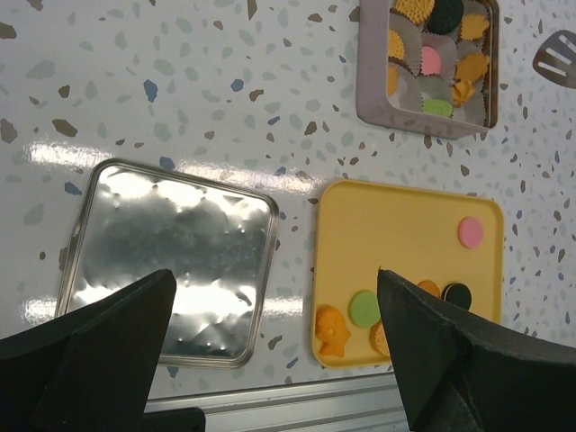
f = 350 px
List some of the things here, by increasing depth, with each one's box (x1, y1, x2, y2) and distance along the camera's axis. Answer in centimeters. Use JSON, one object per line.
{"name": "silver metal tray", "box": [57, 159, 279, 367], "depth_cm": 33.5}
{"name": "orange cookie", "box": [315, 306, 351, 357], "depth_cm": 39.4}
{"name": "pink cookie box", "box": [356, 0, 500, 139], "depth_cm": 40.3}
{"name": "orange cookie", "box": [387, 65, 399, 96], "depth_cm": 42.1}
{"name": "green round cookie", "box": [348, 291, 381, 328], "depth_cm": 42.1}
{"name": "yellow tray", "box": [310, 180, 504, 368], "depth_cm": 43.3}
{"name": "orange cookie", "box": [389, 30, 405, 60], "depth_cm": 43.3}
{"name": "green round cookie", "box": [423, 99, 453, 118], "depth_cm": 44.3}
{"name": "orange cookie", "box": [452, 81, 476, 107], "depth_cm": 45.3}
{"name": "pink round cookie", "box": [421, 46, 442, 76], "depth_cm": 45.9}
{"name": "orange cookie", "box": [461, 14, 490, 40], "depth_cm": 46.9}
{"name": "orange cookie", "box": [454, 52, 490, 83], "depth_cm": 47.0}
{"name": "pink round cookie", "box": [458, 217, 483, 248], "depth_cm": 49.5}
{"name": "gray slotted spatula", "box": [533, 30, 576, 89], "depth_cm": 59.0}

